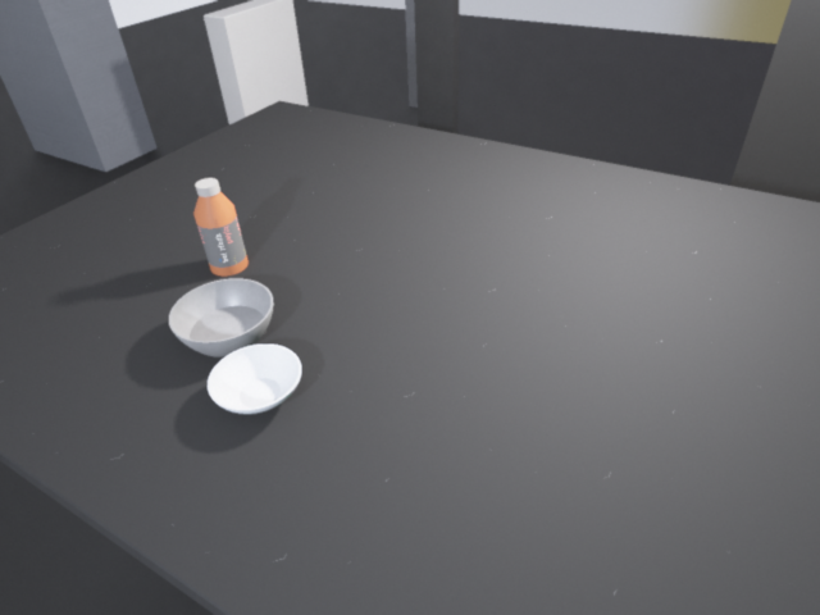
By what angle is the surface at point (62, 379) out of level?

0°

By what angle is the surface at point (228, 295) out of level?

64°

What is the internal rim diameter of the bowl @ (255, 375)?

0.098 meters

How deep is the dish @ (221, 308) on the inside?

0.034 meters

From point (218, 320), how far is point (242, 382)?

0.125 meters

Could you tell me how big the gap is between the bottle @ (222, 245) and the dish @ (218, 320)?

0.071 meters

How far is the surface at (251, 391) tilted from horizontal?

0°

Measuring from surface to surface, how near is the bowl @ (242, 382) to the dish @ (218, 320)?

0.013 meters

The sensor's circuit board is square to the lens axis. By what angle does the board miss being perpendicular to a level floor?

39°

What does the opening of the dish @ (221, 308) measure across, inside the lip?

0.123 meters

